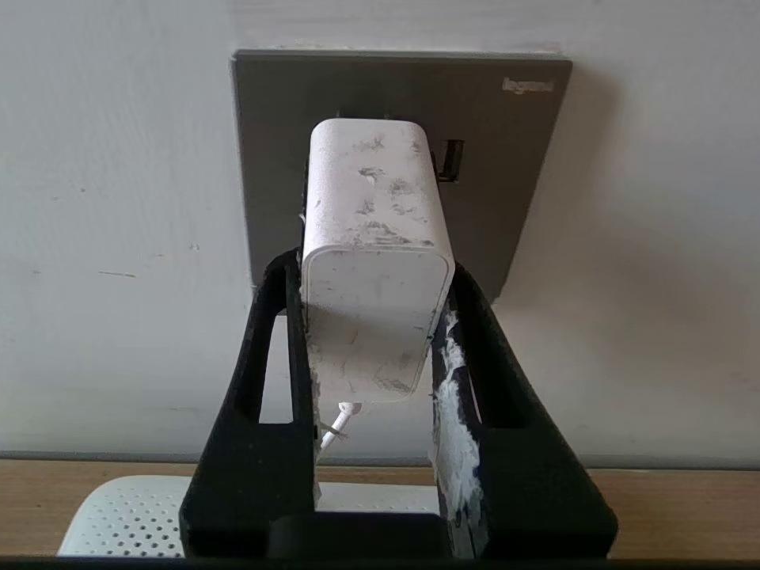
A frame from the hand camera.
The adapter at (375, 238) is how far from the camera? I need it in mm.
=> 103 mm, roughly.
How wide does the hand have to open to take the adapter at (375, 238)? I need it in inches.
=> Around 1.2 in, I'd say.
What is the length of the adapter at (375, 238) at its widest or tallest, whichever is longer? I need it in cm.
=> Probably 7.3 cm.
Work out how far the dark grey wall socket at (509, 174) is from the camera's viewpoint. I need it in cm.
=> Depth: 16.1 cm.
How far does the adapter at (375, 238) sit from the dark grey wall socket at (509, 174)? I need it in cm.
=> Best guess: 8.0 cm.
